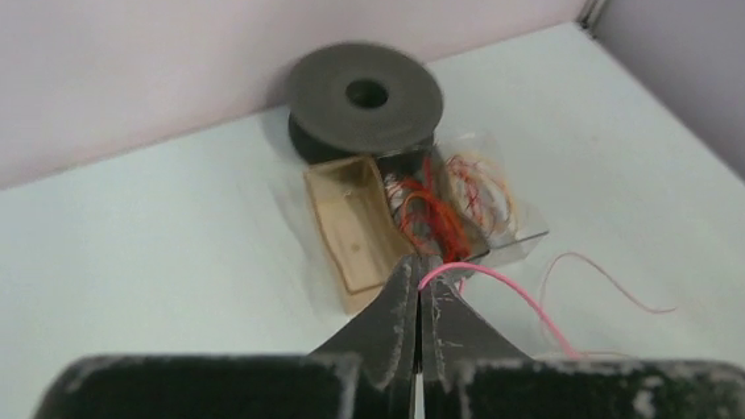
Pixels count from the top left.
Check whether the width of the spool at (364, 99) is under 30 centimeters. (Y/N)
Y
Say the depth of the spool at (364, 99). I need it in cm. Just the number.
67.0
